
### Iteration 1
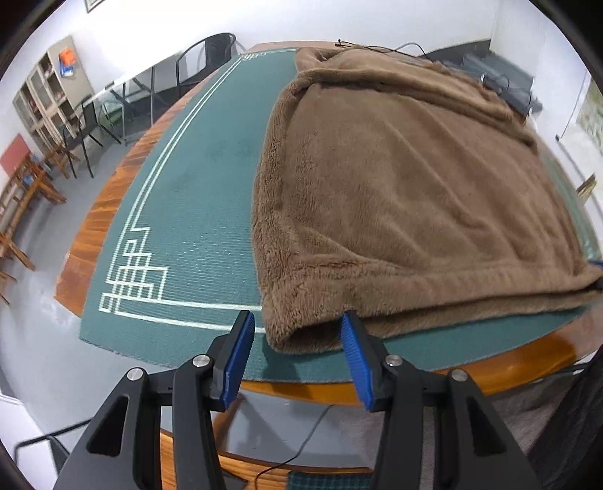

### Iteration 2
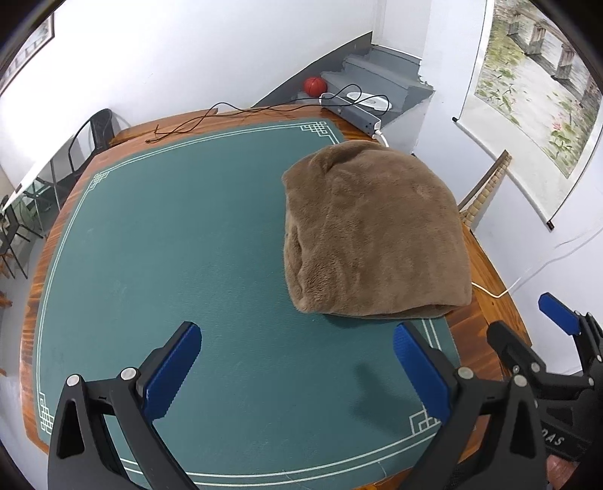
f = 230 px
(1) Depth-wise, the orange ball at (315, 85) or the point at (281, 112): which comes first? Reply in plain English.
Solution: From the camera's viewpoint, the closer of the orange ball at (315, 85) and the point at (281, 112) is the point at (281, 112).
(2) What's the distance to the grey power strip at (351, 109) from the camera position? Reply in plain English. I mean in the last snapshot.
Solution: The camera is separated from the grey power strip at (351, 109) by 58.3 cm.
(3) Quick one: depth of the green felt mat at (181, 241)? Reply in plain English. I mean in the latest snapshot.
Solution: In camera coordinates, the green felt mat at (181, 241) has a depth of 34.5 cm.
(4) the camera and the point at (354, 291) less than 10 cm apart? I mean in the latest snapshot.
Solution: no
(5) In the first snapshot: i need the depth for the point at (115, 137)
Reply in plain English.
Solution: The z-distance from the camera to the point at (115, 137) is 164.6 cm.
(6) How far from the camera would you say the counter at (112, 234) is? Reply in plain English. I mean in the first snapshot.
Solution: From where the picture was taken, the counter at (112, 234) is about 18.5 cm away.
